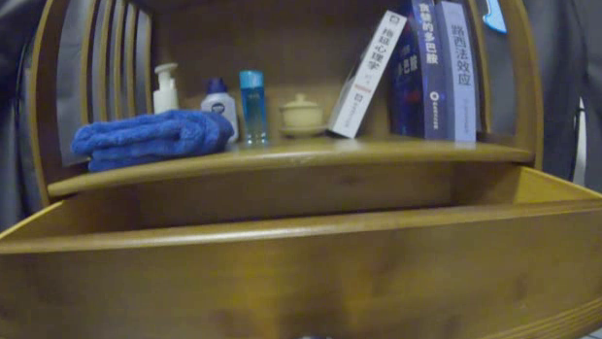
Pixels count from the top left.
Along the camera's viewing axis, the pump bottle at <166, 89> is 528 millimetres out.
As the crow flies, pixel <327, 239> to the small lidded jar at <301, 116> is 409 millimetres.
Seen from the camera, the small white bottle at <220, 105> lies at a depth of 551 millimetres.
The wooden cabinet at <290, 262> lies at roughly 131 millimetres from the camera.
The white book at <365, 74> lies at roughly 443 millimetres from the camera.
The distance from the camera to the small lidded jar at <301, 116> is 516 millimetres.
